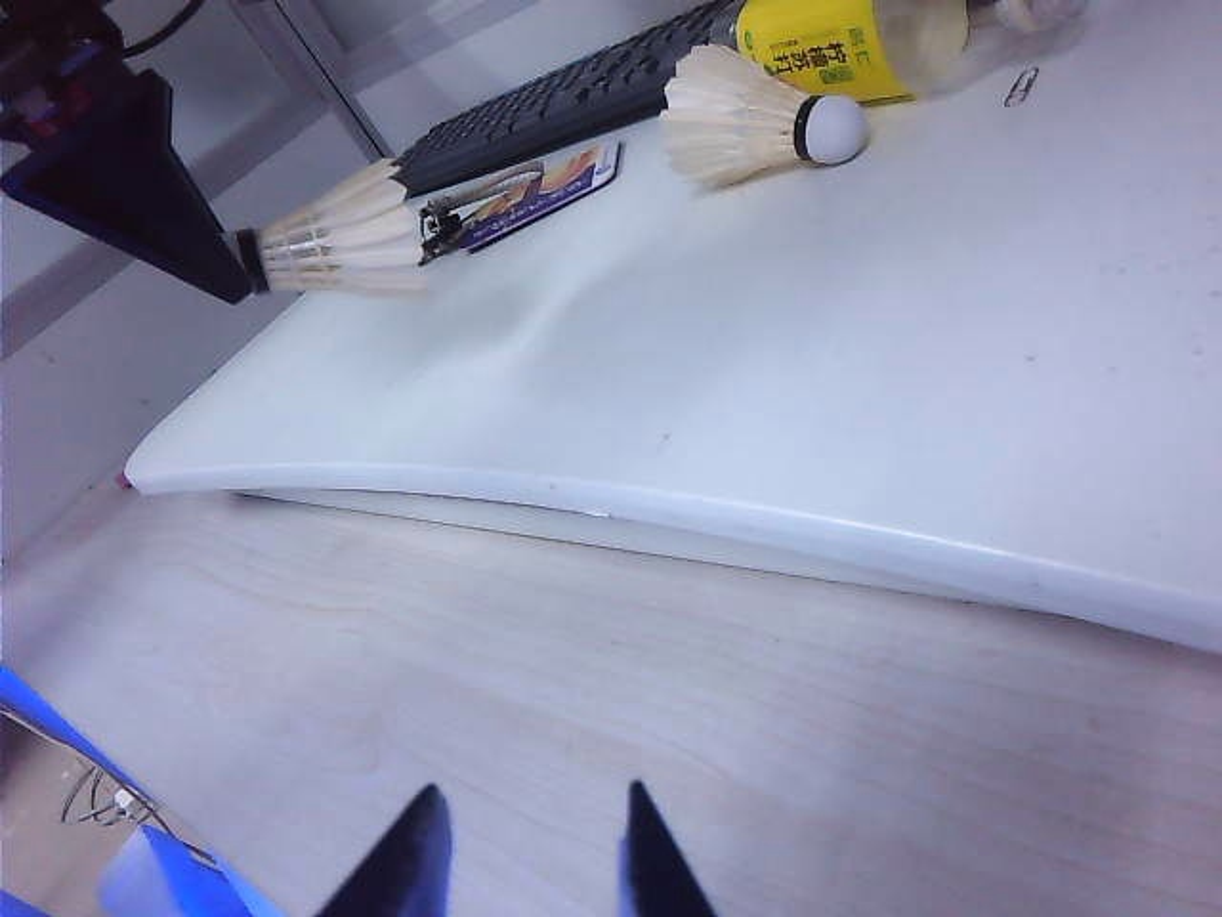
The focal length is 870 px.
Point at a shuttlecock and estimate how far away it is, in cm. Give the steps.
Pixel: (736, 123)
Edges: (667, 95), (833, 163)
Apparent span = √((833 − 667)² + (163 − 95)²) = 179 px
Real span ≈ 8.0 cm
Distance = focal length × real span ÷ apparent span = 870 × 8.0 ÷ 179 = 38.9 cm
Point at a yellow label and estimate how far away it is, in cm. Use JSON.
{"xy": [821, 46], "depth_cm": 38.4}
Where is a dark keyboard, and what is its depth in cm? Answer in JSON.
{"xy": [608, 90], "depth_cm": 57.2}
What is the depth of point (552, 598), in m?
0.350
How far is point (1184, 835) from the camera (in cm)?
18.6
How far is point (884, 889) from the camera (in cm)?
20.9
